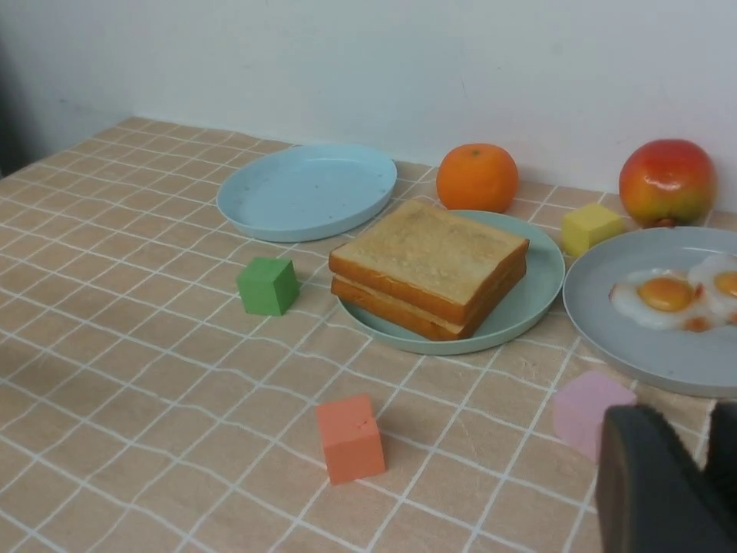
Distance from camera: which is greater, the spot at pixel (662, 504) or the pink cube?

The pink cube

What's the distance to the slices near (429, 250) from the camera position?

21 in

Give the depth of the spot at pixel (139, 506) relative to the camera.

17 in

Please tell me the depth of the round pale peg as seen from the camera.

I don't see any round pale peg in this image.

Locate a grey-blue plate and estimate the distance from the camera (inches).

(701, 369), 18 in

Give me the depth of the spot at pixel (346, 149).

31 in

